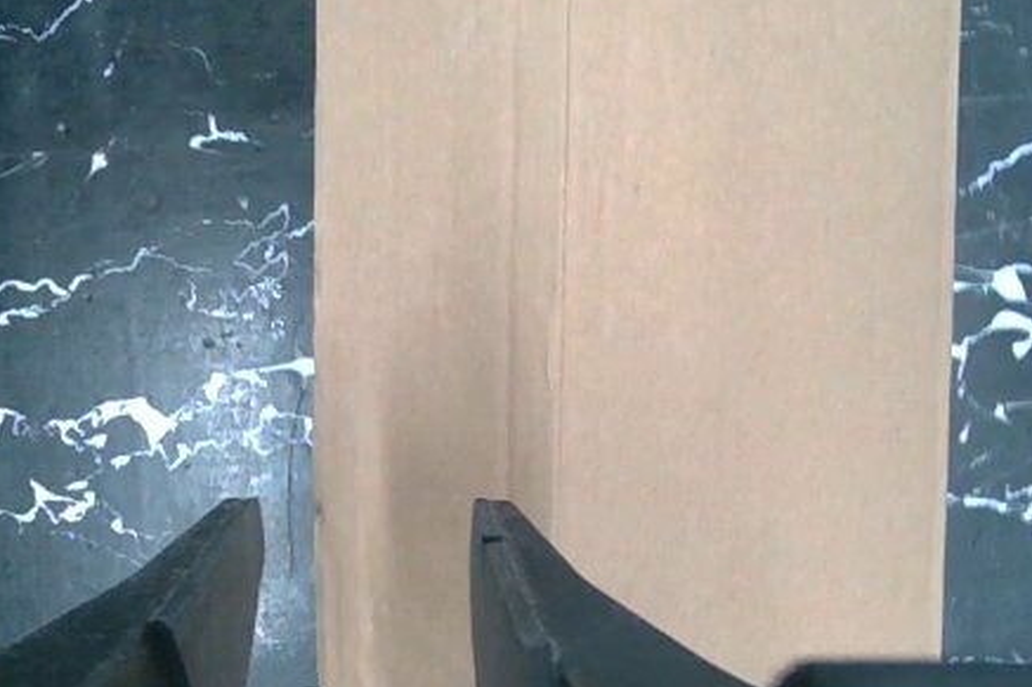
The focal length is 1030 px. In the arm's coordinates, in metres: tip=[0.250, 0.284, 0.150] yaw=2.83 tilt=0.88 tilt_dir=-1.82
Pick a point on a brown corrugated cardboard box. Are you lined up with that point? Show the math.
Brown corrugated cardboard box: pixel (643, 36)
Going straight down, the gripper lands at: (388, 490)
Offset right in the image ~ 0.051 m
Offset up in the image ~ 0.090 m
Image right, in the arm's axes = (cos(yaw), sin(yaw)) = (cos(2.83), sin(2.83)) = (-0.952, 0.307)
Image up, in the arm's axes = (-sin(yaw), cos(yaw)) = (-0.307, -0.952)
Move = offset right * image right + offset up * image up = 0.051 * (-0.952, 0.307) + 0.090 * (-0.307, -0.952) = (-0.076, -0.070) m
Goal = tip + move = (0.250, 0.284) + (-0.076, -0.070) = (0.174, 0.214) m
Distance to move = sqrt((-0.076)**2 + (-0.070)**2) = 0.103 m
Lined up (within 0.02 m)? 0.103 >= 0.02, so no
